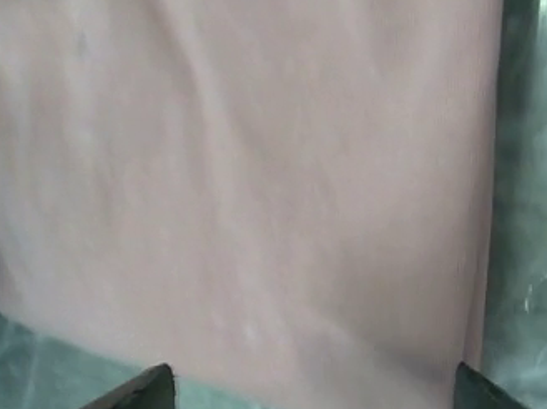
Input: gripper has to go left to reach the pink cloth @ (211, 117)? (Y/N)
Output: Y.
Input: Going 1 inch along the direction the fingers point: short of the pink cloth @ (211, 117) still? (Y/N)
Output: Y.
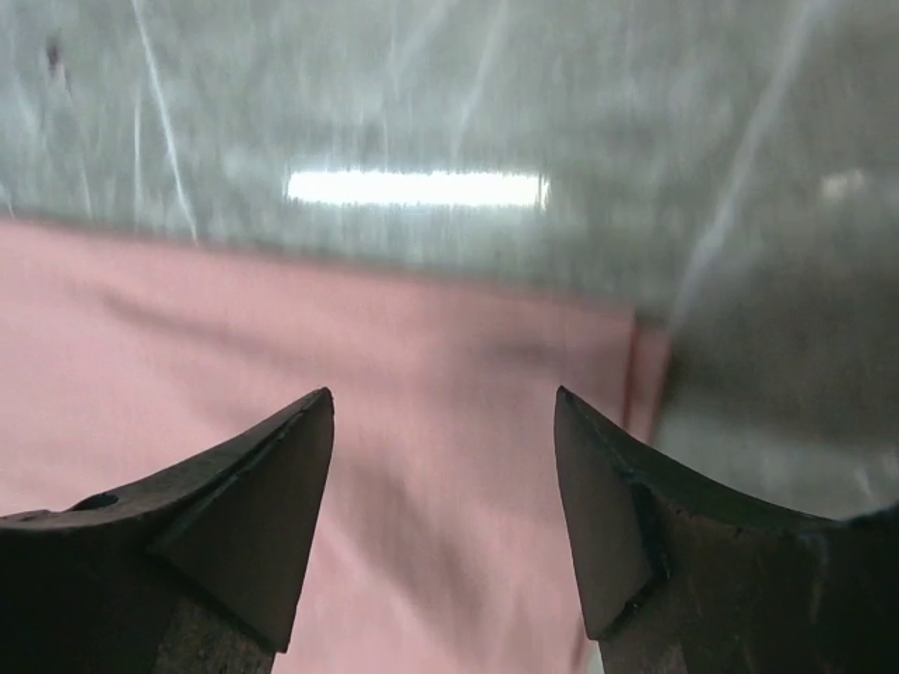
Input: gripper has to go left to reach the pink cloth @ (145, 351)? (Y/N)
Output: Y.
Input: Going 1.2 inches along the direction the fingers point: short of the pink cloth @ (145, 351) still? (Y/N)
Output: Y.
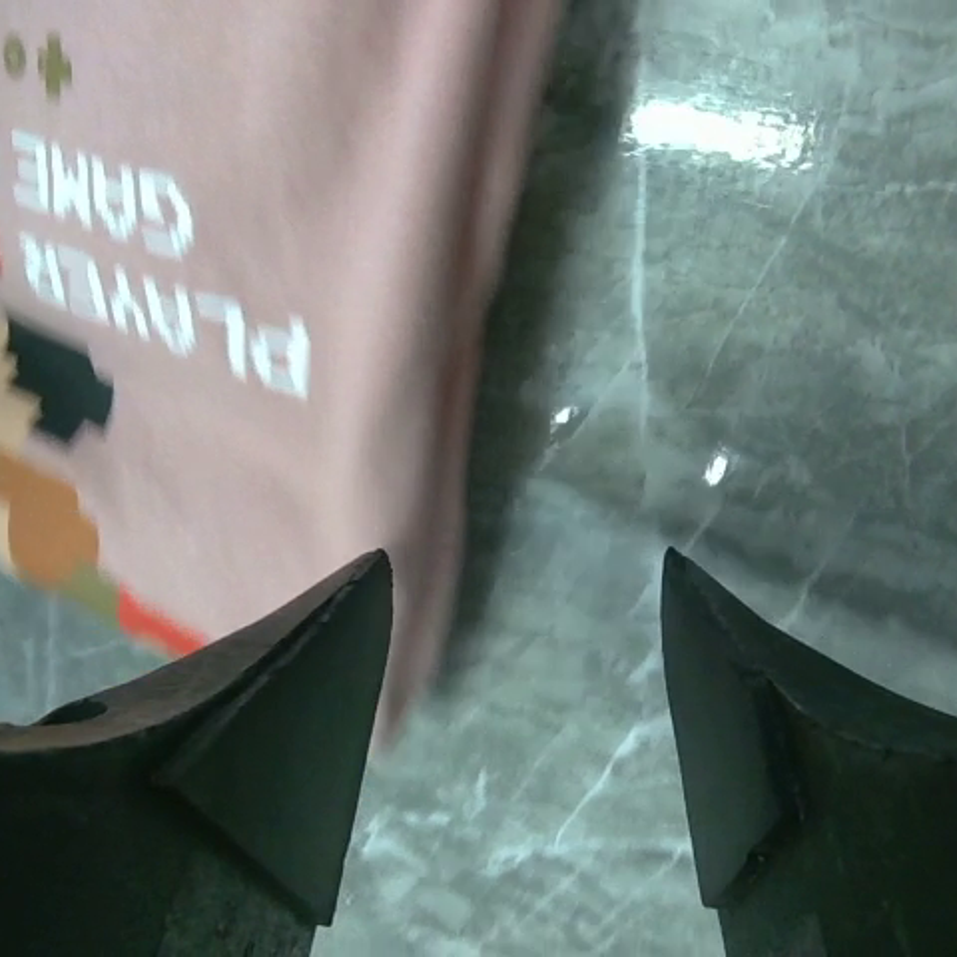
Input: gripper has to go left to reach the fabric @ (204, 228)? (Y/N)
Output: Y.
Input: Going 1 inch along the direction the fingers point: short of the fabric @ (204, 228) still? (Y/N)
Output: Y.
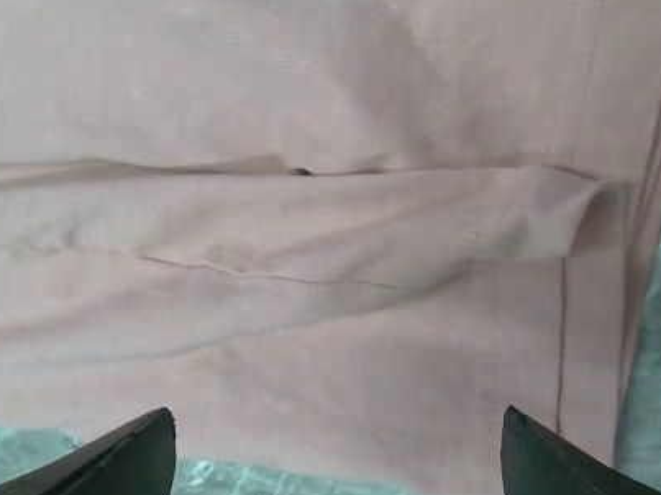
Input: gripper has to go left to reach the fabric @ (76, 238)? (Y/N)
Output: Y.
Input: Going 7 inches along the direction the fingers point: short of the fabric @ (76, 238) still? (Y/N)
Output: N.
